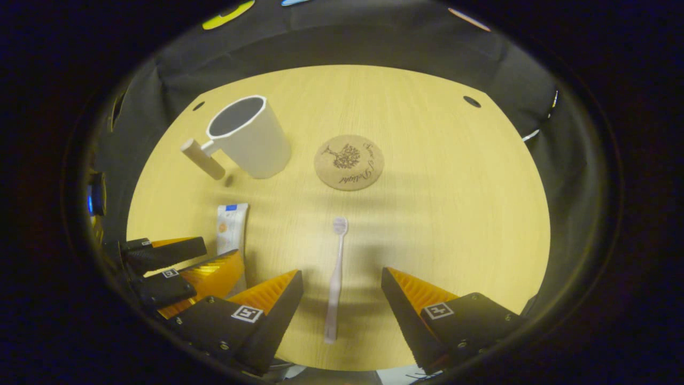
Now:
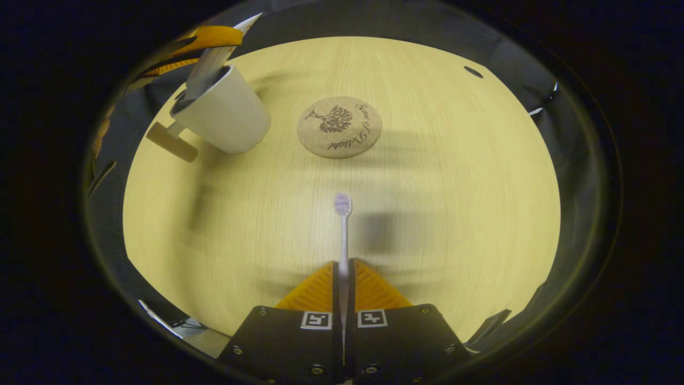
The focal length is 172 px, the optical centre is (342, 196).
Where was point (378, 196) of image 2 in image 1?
[377, 223]
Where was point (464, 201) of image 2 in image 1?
[450, 227]
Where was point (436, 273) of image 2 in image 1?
hidden
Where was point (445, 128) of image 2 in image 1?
[439, 164]
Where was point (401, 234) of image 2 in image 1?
[394, 254]
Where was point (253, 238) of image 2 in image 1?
[271, 251]
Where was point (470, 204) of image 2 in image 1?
[455, 230]
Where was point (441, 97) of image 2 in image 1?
[439, 134]
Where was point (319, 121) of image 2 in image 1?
[333, 157]
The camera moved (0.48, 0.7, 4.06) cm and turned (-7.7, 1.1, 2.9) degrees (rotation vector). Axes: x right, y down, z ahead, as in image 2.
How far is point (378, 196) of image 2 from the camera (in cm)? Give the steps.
In image 1: (377, 223)
Lens distortion: small
Without the rotation = (377, 223) rotated by (7.7, -1.1, -2.9) degrees = (374, 198)
Disparity in x = 374 - 378 = -4 px, too small to triangulate
Depth by eye ≈ 15.5 cm
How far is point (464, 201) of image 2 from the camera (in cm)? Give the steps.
In image 1: (450, 227)
Lens distortion: too large to triangulate
Depth by eye ≈ 14.8 cm
